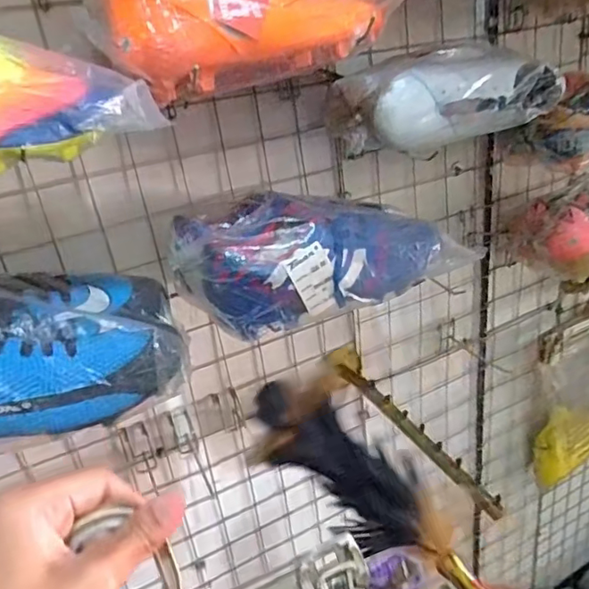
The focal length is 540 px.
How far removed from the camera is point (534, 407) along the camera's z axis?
40.56 inches

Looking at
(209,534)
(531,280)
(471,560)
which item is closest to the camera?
(209,534)

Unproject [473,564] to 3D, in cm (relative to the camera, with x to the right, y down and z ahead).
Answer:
(37.0, 55.9, 111.0)

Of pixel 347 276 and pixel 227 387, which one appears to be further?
pixel 227 387

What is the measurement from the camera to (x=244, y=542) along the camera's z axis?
2.754 ft

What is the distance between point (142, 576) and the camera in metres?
0.740

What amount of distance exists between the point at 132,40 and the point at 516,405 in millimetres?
909

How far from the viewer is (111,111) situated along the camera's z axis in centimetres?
38.0

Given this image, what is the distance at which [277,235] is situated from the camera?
0.507 metres

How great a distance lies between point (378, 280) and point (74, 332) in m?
0.278

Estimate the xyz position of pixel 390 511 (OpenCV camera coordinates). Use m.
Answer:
(0.078, 0.177, 0.440)

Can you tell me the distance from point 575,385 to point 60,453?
89.9cm

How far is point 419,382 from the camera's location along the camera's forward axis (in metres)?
0.879

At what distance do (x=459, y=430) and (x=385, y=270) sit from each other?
554 millimetres

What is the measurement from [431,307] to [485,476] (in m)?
0.429

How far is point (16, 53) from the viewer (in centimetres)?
36.5

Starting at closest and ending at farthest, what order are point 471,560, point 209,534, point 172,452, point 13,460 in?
point 13,460 → point 172,452 → point 209,534 → point 471,560

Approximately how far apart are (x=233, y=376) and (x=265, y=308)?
0.248 metres

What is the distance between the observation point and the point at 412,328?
2.745 ft

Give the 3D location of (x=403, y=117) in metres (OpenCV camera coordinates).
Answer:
(0.107, -0.172, 0.526)

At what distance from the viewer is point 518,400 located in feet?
3.314

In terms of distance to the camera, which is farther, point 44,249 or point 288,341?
point 288,341

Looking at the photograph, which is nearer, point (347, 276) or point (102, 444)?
point (347, 276)
